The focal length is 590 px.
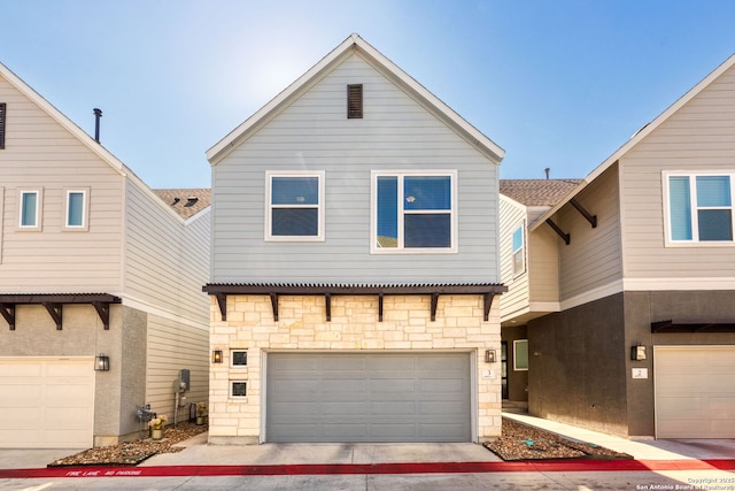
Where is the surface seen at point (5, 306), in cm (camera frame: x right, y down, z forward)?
(-704, 118, 1138)

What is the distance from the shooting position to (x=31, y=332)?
1157 centimetres

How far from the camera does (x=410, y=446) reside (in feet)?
36.3

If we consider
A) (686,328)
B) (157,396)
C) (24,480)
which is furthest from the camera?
(157,396)

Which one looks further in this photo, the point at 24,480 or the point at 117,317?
the point at 117,317

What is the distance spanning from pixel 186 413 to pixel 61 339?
4993 millimetres

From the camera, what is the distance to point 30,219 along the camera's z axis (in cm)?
1190

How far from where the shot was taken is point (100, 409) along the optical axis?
450 inches

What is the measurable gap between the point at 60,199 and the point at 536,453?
10.4 metres

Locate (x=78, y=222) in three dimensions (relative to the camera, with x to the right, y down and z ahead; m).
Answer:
(-5.85, -0.47, 11.88)

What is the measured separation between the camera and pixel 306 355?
38.4ft

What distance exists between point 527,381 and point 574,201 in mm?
8274

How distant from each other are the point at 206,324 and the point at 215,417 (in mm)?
7277

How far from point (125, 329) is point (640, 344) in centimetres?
1024

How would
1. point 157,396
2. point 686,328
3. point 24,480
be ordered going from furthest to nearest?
point 157,396 > point 686,328 > point 24,480

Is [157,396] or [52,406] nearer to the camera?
[52,406]

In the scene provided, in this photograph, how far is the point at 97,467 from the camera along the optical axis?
9812 millimetres

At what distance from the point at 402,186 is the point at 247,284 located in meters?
3.65

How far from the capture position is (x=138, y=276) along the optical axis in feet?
41.3

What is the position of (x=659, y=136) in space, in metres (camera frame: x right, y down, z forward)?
(5.98, -2.23, 11.99)

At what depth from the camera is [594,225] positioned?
13.2m

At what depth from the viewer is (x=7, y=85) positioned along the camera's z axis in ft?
39.9
